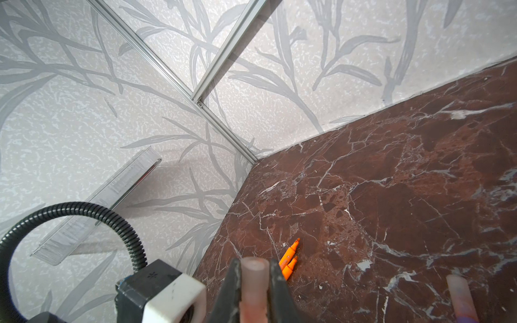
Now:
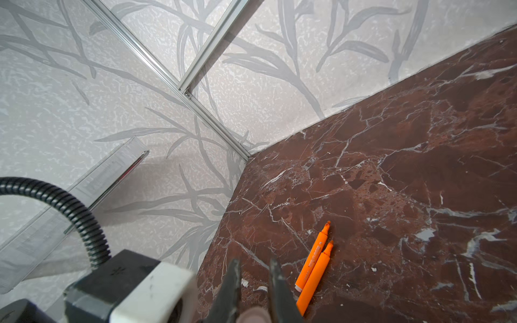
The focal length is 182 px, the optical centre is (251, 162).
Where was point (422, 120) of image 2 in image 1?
[395, 154]
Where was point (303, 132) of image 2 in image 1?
[301, 144]
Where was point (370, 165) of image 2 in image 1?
[343, 191]
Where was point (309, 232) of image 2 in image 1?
[284, 244]
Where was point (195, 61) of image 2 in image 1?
[204, 76]
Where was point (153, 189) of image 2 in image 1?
[166, 189]
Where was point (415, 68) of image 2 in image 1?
[408, 93]
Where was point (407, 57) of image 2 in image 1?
[399, 82]
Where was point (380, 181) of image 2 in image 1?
[346, 208]
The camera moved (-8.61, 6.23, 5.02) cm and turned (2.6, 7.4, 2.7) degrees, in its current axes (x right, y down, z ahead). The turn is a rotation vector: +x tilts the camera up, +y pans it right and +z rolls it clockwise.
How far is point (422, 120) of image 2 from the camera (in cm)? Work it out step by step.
In image 1: (395, 154)
Lens distortion: small
Without the rotation = (395, 154) rotated by (-2.6, -7.4, -2.7) degrees = (360, 157)
Disparity in x = 360 − 422 = -62 px
Pixels from centre = 360 − 251 = 109 px
Depth = (focal length × move right − pixels from centre × move ahead) ÷ disparity = (182 × (-8.61) − 109 × 5.02) ÷ (-62) = (-1567.02 − 547.18) ÷ (-62) = -2114.2 ÷ (-62) = 34.1 cm
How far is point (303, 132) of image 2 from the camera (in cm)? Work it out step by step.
In image 1: (301, 144)
Lens distortion: small
Without the rotation = (301, 144) rotated by (-2.6, -7.4, -2.7) degrees = (276, 151)
Disparity in x = 276 − 303 = -27 px
Pixels from centre = 276 − 251 = 25 px
Depth = (focal length × move right − pixels from centre × move ahead) ÷ disparity = (182 × (-8.61) − 25 × 5.02) ÷ (-27) = (-1567.02 − 125.5) ÷ (-27) = -1692.52 ÷ (-27) = 62.7 cm
